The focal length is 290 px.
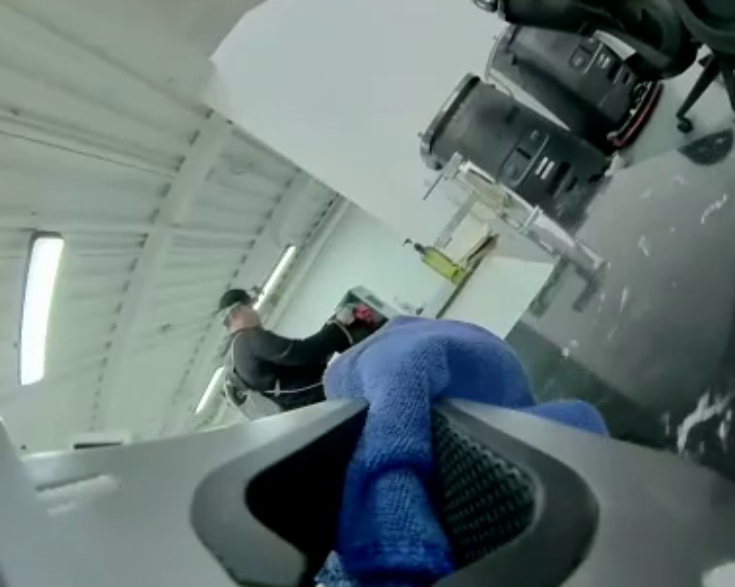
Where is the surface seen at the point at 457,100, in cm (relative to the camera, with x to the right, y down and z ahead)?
(45.0, -99.7, 127.2)

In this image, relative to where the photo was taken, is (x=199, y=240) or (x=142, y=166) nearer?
(x=142, y=166)

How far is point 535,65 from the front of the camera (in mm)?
1269

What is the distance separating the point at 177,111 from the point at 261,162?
49.75 inches

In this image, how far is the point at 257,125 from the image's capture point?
5.241ft

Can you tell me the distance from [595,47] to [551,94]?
42.6 centimetres

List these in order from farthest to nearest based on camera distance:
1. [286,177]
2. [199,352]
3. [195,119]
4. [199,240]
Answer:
[199,352], [286,177], [199,240], [195,119]

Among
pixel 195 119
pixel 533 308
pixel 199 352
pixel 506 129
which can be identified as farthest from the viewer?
pixel 199 352

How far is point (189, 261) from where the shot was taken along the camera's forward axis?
298.7 centimetres

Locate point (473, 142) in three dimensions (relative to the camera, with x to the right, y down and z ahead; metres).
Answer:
(0.540, -0.779, 1.331)

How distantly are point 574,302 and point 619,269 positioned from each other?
0.045 meters

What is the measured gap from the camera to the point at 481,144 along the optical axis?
52.02 inches

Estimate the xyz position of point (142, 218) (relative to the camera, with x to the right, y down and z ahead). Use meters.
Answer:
(-1.847, -0.559, 2.085)

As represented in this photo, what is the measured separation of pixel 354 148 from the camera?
151.5 cm

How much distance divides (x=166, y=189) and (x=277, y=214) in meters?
1.777

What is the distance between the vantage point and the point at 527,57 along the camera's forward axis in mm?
1266

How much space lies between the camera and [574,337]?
0.173m

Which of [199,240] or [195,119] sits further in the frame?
[199,240]

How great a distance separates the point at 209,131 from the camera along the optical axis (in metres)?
1.993

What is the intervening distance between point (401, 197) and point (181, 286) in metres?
2.860

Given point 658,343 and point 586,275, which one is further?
point 586,275

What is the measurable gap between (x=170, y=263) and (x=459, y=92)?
2960 millimetres

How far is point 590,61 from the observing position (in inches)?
44.18
